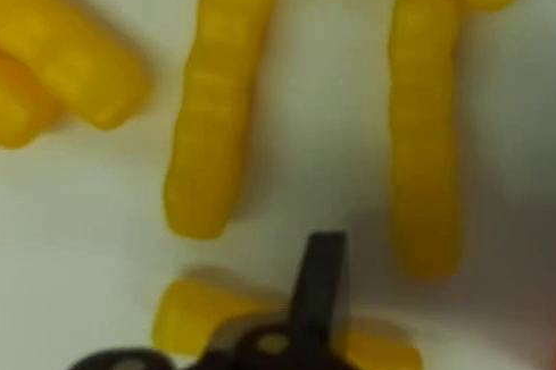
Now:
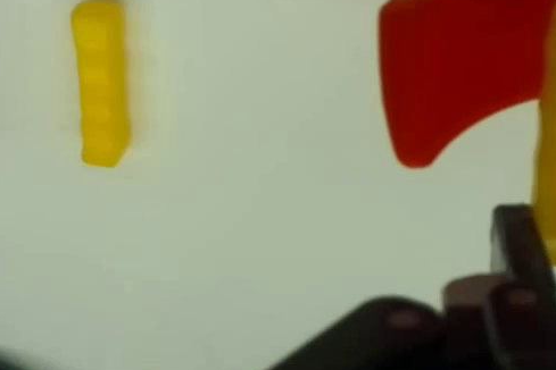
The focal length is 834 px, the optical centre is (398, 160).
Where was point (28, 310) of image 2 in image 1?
out of view
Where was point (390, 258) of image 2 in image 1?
out of view
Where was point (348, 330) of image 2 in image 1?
on the gripper
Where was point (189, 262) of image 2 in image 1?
out of view
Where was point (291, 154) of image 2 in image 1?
out of view
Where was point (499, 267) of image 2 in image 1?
on the gripper
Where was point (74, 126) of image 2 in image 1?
out of view
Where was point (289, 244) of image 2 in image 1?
out of view
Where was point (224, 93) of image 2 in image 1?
out of view
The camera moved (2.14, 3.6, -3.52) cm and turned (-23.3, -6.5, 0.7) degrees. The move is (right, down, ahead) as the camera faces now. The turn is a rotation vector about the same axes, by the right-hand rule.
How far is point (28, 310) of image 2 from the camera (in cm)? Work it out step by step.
Match in image 1: out of view, so can't triangulate
Depth by eye: about 31.1 cm
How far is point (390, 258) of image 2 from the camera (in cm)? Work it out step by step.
Match in image 1: out of view, so can't triangulate
Depth by eye: about 28.3 cm
